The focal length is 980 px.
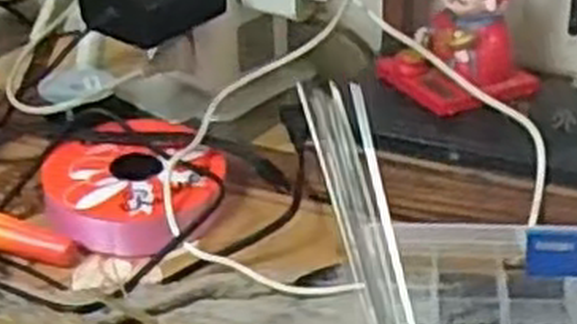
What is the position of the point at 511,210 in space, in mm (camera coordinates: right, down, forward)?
(120, 26, 521)

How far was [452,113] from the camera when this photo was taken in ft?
1.801

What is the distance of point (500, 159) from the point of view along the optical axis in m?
0.535

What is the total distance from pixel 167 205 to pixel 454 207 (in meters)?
0.156

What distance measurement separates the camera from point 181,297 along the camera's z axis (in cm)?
49.9

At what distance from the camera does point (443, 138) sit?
0.548m

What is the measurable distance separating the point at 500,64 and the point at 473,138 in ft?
0.172

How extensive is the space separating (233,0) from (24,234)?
18.9cm

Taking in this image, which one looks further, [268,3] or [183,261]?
[268,3]

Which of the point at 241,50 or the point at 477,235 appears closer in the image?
the point at 477,235

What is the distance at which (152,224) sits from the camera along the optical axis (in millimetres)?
542

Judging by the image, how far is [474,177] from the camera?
0.533 meters

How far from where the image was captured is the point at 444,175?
537 millimetres

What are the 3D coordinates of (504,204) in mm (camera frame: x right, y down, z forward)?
(116, 23, 522)

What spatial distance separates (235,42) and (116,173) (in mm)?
121

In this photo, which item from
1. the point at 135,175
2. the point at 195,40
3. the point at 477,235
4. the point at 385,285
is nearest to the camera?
the point at 385,285

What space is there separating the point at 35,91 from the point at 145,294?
194 mm

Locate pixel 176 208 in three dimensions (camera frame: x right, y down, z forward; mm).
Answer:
(-61, 25, 538)

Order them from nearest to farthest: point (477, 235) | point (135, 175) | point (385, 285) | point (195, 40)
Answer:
1. point (385, 285)
2. point (477, 235)
3. point (135, 175)
4. point (195, 40)

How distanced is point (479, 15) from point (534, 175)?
10.7 centimetres

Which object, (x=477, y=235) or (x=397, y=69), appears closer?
(x=477, y=235)

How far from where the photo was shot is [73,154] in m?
0.580

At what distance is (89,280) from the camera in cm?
53.0
